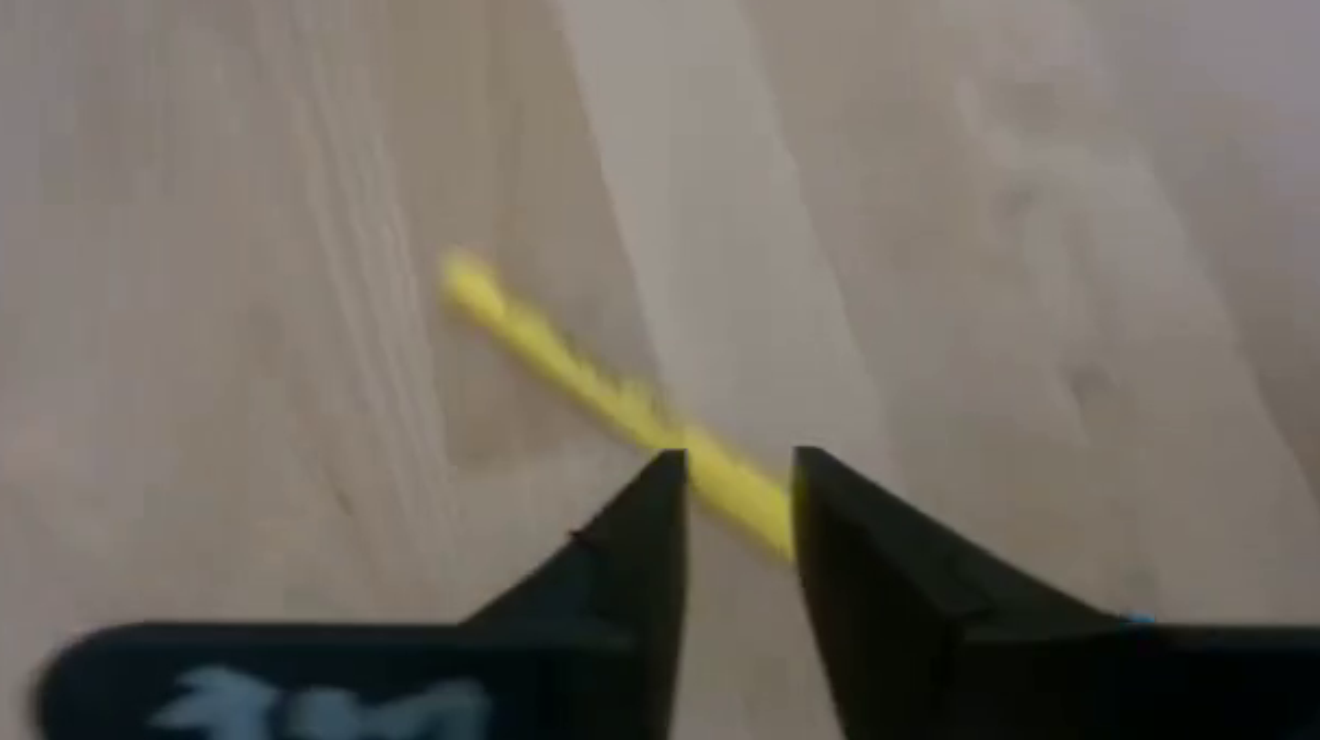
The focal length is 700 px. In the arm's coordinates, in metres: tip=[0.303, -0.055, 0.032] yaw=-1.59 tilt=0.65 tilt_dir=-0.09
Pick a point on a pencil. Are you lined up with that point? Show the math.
Pencil: pixel (558, 364)
Where the gripper would land if lowered vertically: (710, 495)
Gap right in the image ≈ -0.033 m
Gap up in the image ≈ 0.028 m
Image right, in the arm's axes = (cos(yaw), sin(yaw)) = (cos(-1.59), sin(-1.59)) = (-0.019, -1.000)
Image up, in the arm's axes = (-sin(yaw), cos(yaw)) = (1.000, -0.019)
Move = gap right * image right + gap up * image up = -0.033 * (-0.019, -1.000) + 0.028 * (1.000, -0.019) = (0.029, 0.032) m
New position = tip + move = (0.303, -0.055) + (0.029, 0.032) = (0.332, -0.023) m
Distance to move = sqrt(0.029^2 + 0.032^2) = 0.043 m
Lined up (within 0.02 m)? 0.043 >= 0.02, so no
